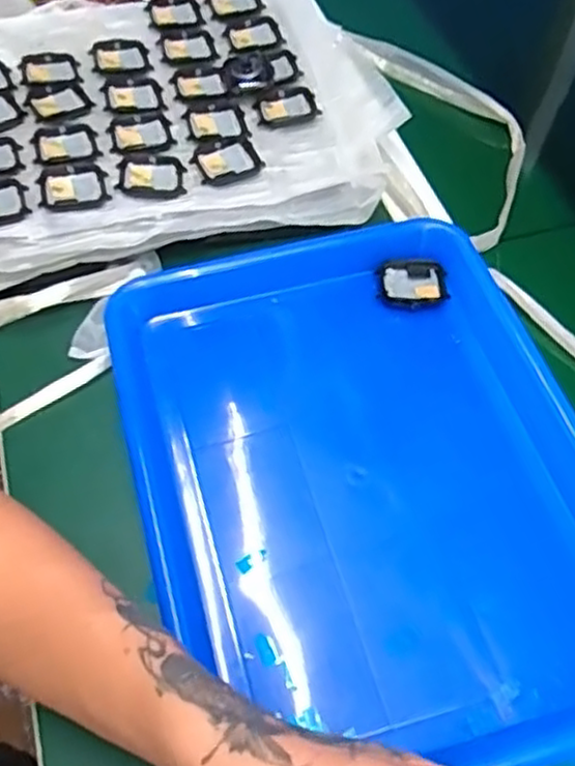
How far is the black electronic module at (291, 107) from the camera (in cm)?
54.9
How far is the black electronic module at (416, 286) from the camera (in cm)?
48.9
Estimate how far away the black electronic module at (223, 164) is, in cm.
51.8
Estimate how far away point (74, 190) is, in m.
0.497
